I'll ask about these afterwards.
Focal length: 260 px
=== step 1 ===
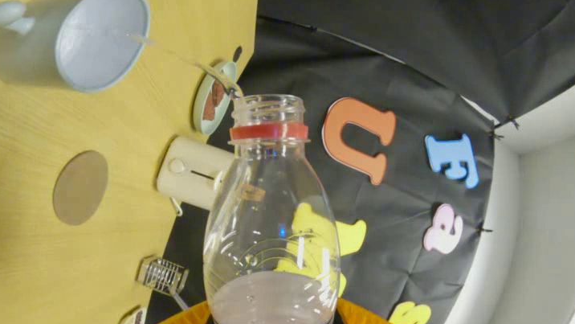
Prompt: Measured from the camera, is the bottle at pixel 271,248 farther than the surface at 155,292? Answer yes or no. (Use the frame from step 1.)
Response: No

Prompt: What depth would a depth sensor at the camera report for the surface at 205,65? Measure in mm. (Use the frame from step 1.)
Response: Around 499 mm

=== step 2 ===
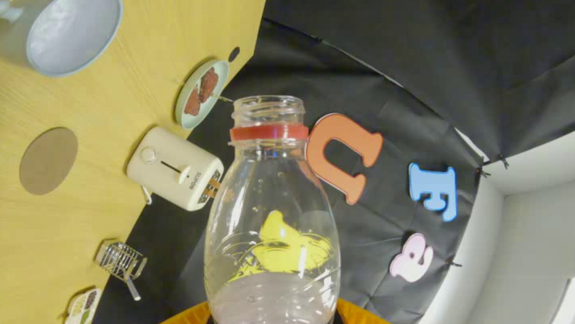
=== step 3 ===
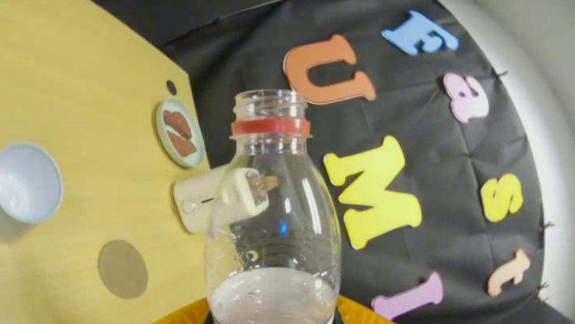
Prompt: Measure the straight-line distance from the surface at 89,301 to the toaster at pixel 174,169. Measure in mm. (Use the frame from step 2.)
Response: Around 475 mm

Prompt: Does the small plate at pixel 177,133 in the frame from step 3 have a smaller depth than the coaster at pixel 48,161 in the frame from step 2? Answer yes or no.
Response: No

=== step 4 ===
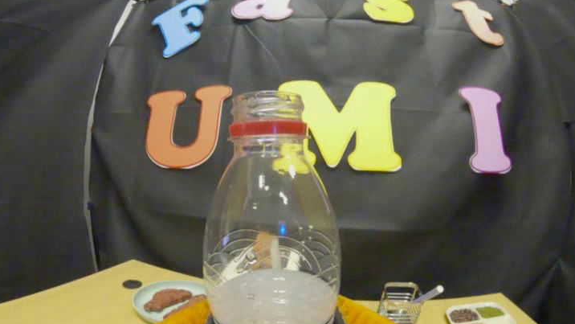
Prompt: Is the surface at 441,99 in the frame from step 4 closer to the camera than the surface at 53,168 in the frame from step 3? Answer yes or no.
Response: No

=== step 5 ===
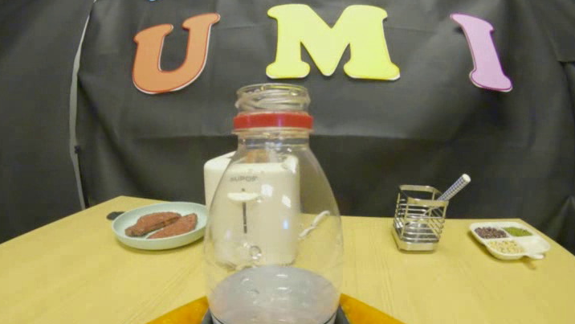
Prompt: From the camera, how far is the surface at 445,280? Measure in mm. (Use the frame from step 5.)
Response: Around 277 mm

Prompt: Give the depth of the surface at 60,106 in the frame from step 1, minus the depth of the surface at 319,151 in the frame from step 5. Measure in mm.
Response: -430 mm

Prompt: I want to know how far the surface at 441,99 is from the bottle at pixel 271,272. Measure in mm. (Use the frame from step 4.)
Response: Around 787 mm

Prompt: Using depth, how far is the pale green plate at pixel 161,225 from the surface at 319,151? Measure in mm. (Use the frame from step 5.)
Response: Around 396 mm

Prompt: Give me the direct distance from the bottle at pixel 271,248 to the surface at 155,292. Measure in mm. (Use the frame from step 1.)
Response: Around 840 mm

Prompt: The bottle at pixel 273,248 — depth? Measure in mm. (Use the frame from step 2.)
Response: Around 89 mm

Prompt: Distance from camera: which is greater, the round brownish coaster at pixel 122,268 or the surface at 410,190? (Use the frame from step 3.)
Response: The surface at 410,190

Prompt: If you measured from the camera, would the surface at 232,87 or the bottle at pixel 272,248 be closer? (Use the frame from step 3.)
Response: The bottle at pixel 272,248

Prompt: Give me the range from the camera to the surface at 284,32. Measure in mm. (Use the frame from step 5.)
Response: Around 650 mm

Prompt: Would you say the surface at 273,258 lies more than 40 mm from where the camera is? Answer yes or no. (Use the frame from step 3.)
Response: Yes

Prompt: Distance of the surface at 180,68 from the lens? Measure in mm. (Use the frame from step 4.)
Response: Around 895 mm

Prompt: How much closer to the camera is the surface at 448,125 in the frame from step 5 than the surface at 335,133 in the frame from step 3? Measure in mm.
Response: 314 mm

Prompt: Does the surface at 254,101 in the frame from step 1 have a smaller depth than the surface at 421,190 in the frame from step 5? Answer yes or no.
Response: Yes

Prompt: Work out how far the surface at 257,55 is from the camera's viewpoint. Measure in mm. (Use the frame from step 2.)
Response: Around 960 mm

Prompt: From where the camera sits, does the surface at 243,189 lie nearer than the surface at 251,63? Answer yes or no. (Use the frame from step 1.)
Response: Yes

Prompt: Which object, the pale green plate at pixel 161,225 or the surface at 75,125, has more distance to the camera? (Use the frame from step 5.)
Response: The surface at 75,125

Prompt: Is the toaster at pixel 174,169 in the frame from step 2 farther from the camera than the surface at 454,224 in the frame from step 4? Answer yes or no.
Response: No

